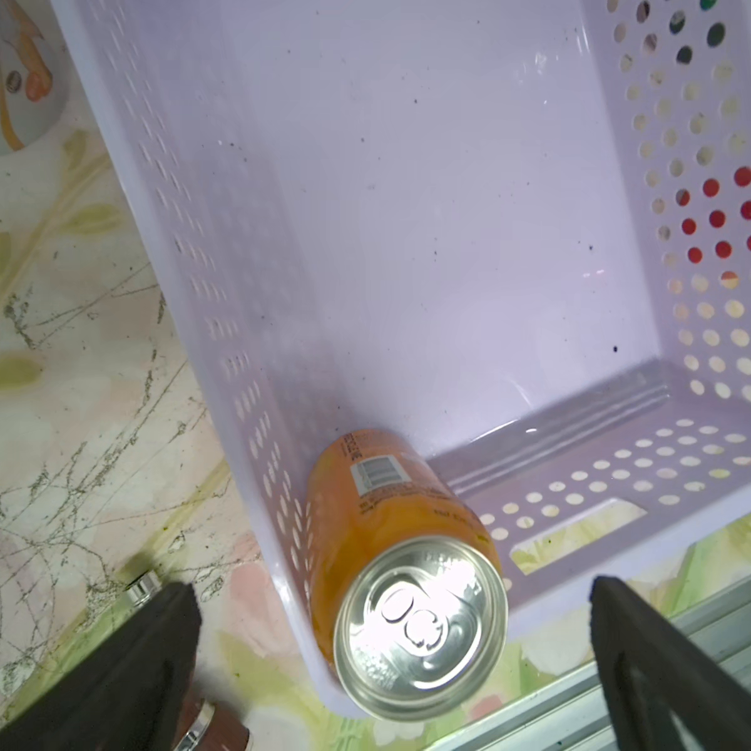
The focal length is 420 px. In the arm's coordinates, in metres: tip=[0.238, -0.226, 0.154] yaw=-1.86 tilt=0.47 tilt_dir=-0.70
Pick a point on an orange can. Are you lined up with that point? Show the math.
Orange can: at (407, 601)
Going straight down, the gripper lands at: (373, 546)
Error right in the picture: about 0.009 m
Error up in the picture: about -0.015 m
Picture right, in the arm's axes = (cos(yaw), sin(yaw)) = (cos(-1.86), sin(-1.86)) = (-0.285, -0.958)
Picture up, in the arm's axes = (-sin(yaw), cos(yaw)) = (0.958, -0.285)
Move = error right * picture right + error up * picture up = 0.009 * (-0.285, -0.958) + (-0.015) * (0.958, -0.285) = (-0.017, -0.004) m
Goal = tip + move = (0.238, -0.226) + (-0.017, -0.004) = (0.221, -0.230) m
Distance to move = sqrt((-0.017)^2 + (-0.004)^2) = 0.017 m
Lined up (within 0.02 m)? 0.017 < 0.02, so yes
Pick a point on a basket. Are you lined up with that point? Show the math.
Basket: at (465, 209)
Going straight down, the gripper lands at: (373, 546)
Error right in the picture: about 0.068 m
Error up in the picture: about 0.128 m
Picture right, in the arm's axes = (cos(yaw), sin(yaw)) = (cos(-1.86), sin(-1.86)) = (-0.285, -0.958)
Picture up, in the arm's axes = (-sin(yaw), cos(yaw)) = (0.958, -0.285)
Move = error right * picture right + error up * picture up = 0.068 * (-0.285, -0.958) + 0.128 * (0.958, -0.285) = (0.103, -0.102) m
Goal = tip + move = (0.238, -0.226) + (0.103, -0.102) = (0.341, -0.328) m
Distance to move = sqrt(0.103^2 + (-0.102)^2) = 0.145 m
Lined up (within 0.02 m)? 0.145 >= 0.02, so no
